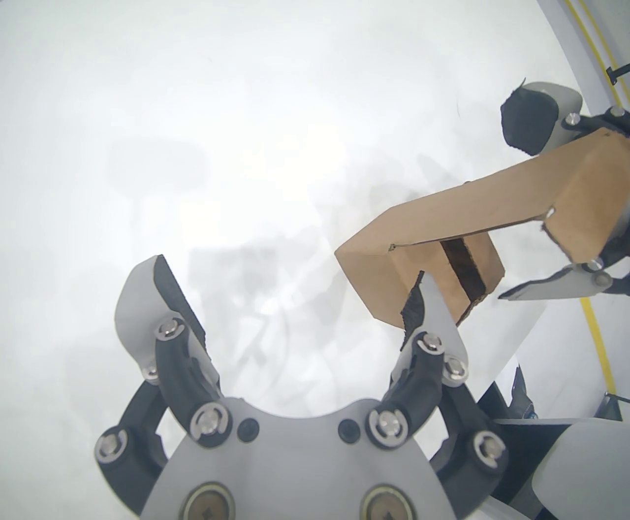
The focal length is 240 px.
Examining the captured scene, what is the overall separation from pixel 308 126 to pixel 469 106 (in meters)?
0.215

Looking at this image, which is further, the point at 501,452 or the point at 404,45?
the point at 404,45

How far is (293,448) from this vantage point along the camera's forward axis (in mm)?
54

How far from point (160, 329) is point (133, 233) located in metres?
0.130

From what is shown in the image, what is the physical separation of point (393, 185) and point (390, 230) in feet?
0.292

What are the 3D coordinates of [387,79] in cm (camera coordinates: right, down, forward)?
(8.9, -19.2, 23.5)

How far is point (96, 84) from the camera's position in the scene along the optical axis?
0.531 feet

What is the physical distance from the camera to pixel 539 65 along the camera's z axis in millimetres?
315

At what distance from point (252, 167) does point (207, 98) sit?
0.215 ft

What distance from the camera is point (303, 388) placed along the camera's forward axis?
0.210 m

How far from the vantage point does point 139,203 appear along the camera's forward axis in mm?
172

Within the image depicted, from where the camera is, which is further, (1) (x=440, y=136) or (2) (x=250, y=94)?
(1) (x=440, y=136)

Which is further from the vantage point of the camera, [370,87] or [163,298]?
[370,87]

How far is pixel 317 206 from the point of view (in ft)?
0.697

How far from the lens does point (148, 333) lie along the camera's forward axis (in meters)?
0.076

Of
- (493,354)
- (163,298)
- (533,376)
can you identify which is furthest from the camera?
(533,376)

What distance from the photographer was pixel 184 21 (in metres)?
0.179

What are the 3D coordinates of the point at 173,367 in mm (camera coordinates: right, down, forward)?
(-38, 31, 69)

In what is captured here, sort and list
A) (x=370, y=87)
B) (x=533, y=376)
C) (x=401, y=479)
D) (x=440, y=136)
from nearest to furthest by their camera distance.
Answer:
(x=401, y=479) < (x=370, y=87) < (x=440, y=136) < (x=533, y=376)

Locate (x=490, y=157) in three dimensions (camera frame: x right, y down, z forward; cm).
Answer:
(23.6, -13.3, 27.9)

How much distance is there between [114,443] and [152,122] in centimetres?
20.5

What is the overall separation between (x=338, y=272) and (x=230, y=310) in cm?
10.1

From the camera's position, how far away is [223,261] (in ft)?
0.621
